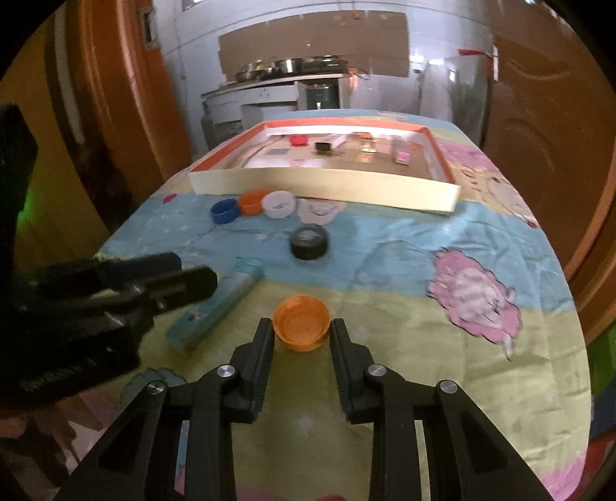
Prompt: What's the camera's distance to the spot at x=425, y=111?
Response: approx. 110.5 cm

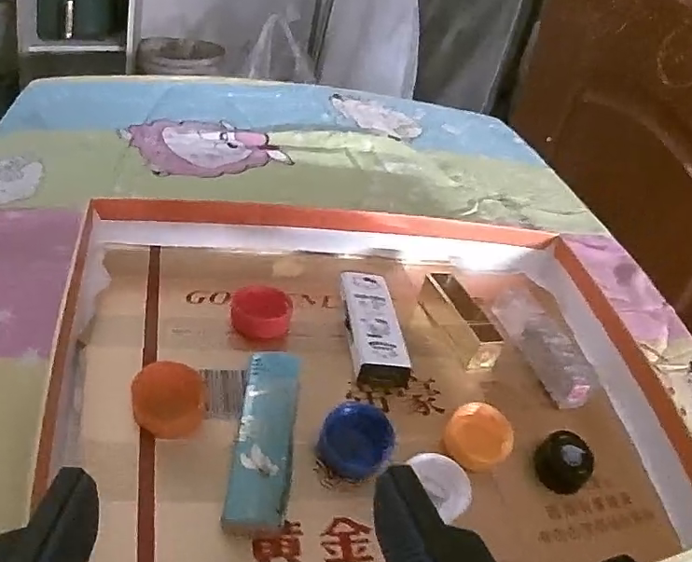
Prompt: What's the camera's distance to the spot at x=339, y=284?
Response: approx. 31.2 cm

